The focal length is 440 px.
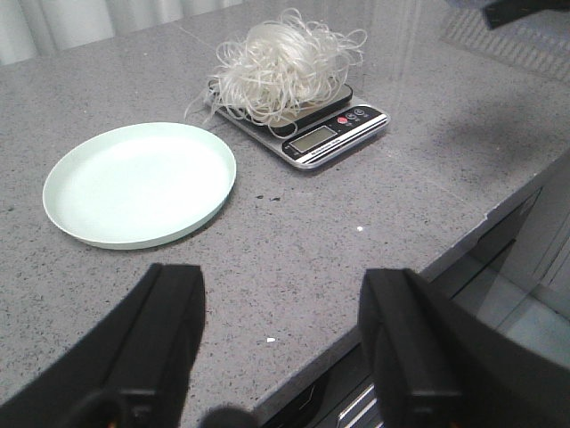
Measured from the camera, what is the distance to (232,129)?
52.8 cm

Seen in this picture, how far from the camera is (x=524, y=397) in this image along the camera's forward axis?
0.064 m

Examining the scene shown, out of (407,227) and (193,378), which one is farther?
(407,227)

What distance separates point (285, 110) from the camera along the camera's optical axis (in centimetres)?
48.6

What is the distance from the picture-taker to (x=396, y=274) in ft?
0.357

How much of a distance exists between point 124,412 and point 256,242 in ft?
1.060

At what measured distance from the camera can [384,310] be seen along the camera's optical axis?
0.096 meters

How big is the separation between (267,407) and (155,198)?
22.5cm

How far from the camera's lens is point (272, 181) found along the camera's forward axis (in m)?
0.457

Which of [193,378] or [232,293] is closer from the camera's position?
[193,378]

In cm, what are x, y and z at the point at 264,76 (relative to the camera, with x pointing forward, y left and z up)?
(46.1, 2.3, 12.4)

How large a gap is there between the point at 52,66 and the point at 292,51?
40.6 cm

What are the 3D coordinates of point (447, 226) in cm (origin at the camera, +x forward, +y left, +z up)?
(40.9, -15.1, -3.0)

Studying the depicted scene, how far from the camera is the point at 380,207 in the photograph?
1.408ft

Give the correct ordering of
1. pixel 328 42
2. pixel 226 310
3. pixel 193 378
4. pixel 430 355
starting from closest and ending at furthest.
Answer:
pixel 430 355 < pixel 193 378 < pixel 226 310 < pixel 328 42

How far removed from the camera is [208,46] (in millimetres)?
714

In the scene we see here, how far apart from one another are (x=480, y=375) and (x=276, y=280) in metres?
0.297

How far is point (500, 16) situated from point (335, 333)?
28.8cm

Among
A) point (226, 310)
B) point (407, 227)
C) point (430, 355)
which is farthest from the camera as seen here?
point (407, 227)

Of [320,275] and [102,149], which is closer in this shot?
[320,275]

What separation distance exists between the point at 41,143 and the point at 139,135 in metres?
0.119

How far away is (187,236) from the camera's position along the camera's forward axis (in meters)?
0.399

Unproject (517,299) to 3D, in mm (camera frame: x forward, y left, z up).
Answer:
(1372, -720, -326)
